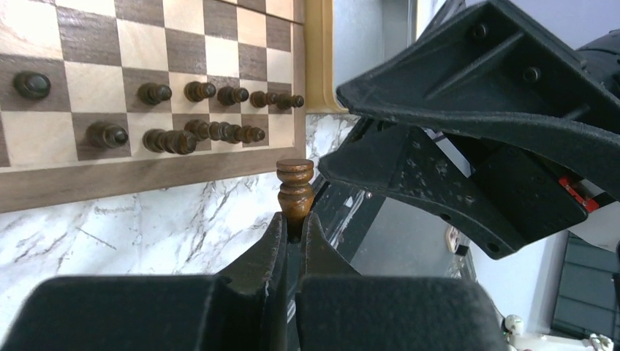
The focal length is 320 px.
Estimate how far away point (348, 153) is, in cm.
18.6
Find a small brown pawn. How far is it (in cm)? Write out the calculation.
Pixel: (295, 168)
Edges: (278, 201), (313, 200)
Span in the image = √((313 - 278)² + (201 - 200)²) = 35 px
True span ≈ 1.5 cm
Depth = focal length × true span / span in the image = 320 × 1.5 / 35 = 13.7 cm
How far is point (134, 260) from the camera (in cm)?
25.1
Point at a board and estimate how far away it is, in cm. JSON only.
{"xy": [106, 45], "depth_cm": 19.9}
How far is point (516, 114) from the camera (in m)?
0.12
